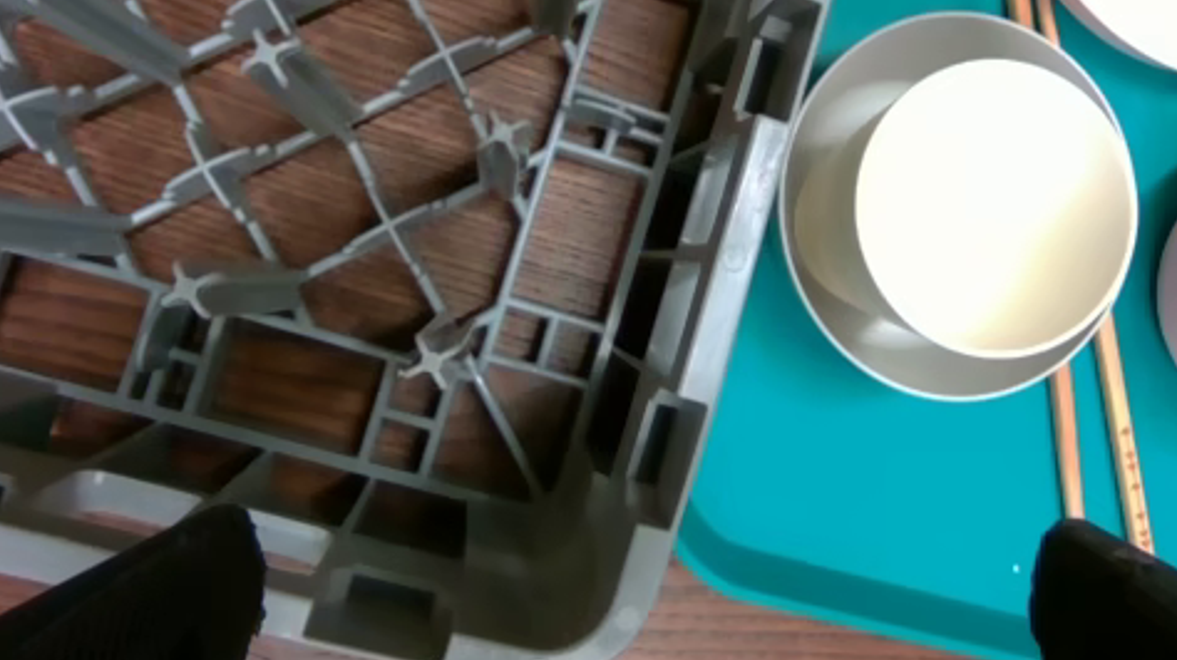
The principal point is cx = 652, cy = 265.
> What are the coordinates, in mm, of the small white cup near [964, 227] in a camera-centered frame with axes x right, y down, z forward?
(80, -10, 206)
